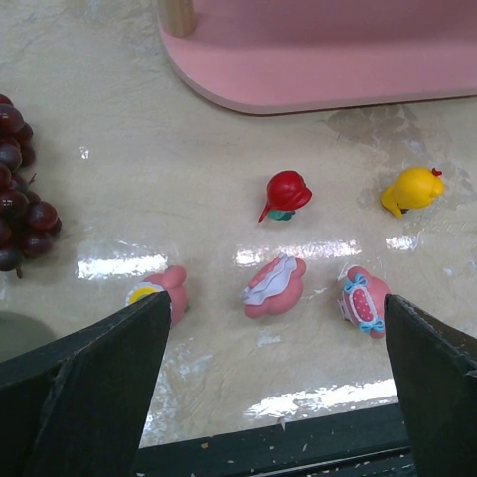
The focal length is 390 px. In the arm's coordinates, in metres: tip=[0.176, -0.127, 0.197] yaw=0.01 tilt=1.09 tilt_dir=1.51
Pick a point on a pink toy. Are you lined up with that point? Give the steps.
Pink toy: pixel (275, 288)
Spot straight below the gripper: (250, 323)
Gap right in the image ≈ 0.014 m
Gap up in the image ≈ 0.022 m
Image right, in the arm's axes = (cos(yaw), sin(yaw)) = (cos(0.01), sin(0.01)) = (1.000, 0.010)
Image up, in the arm's axes = (-sin(yaw), cos(yaw)) = (-0.010, 1.000)
Move = gap right · image right + gap up · image up = 0.014 · (1.000, 0.010) + 0.022 · (-0.010, 1.000) = (0.014, 0.022) m
Goal = tip + move = (0.176, -0.127) + (0.014, 0.022) = (0.190, -0.105) m
Distance to move = √(0.014² + 0.022²) = 0.026 m
Lined up (within 0.02 m)? 0.026 ≥ 0.02, so no
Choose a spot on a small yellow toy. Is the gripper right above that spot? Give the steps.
Small yellow toy: pixel (414, 189)
Spot straight below the gripper: (250, 323)
Gap right in the image ≈ 0.132 m
Gap up in the image ≈ 0.110 m
Image right, in the arm's axes = (cos(yaw), sin(yaw)) = (cos(0.01), sin(0.01)) = (1.000, 0.010)
Image up, in the arm's axes = (-sin(yaw), cos(yaw)) = (-0.010, 1.000)
Move = gap right · image right + gap up · image up = 0.132 · (1.000, 0.010) + 0.110 · (-0.010, 1.000) = (0.131, 0.111) m
Goal = tip + move = (0.176, -0.127) + (0.131, 0.111) = (0.307, -0.016) m
Distance to move = √(0.131² + 0.111²) = 0.172 m
Lined up (within 0.02 m)? 0.172 ≥ 0.02, so no
